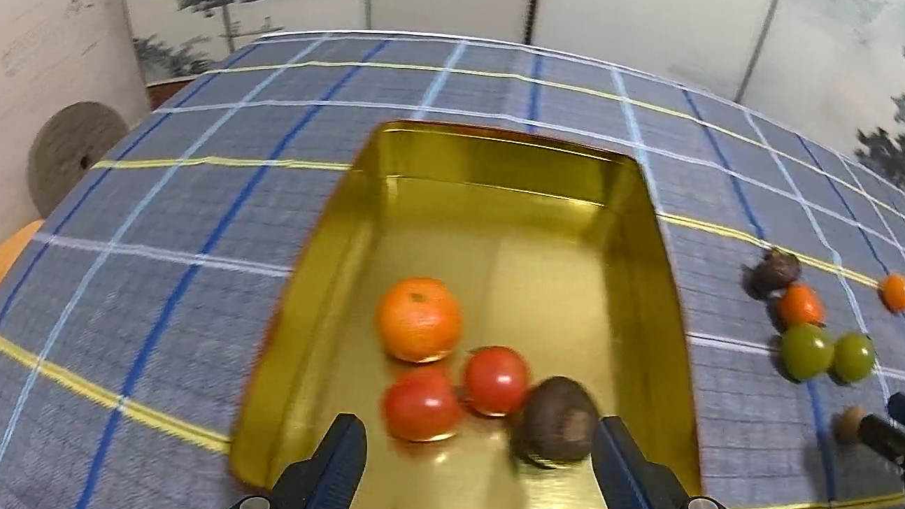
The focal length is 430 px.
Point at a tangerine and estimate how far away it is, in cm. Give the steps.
Position in the image: (418, 313)
Edge pixels: (376, 320), (461, 320)
Size in pixels = 461 − 376 = 85 px
True size ≈ 4.0 cm
Depth = focal length × true size / size in pixels = 430 × 4.0 / 85 = 20.2 cm
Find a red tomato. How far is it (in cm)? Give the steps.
Position in the image: (496, 377)
Edge pixels: (497, 346), (497, 416)
Size in pixels = 416 − 346 = 70 px
True size ≈ 3.1 cm
Depth = focal length × true size / size in pixels = 430 × 3.1 / 70 = 19.0 cm
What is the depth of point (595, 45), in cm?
76.5
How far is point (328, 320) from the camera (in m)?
0.22
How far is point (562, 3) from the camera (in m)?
0.70
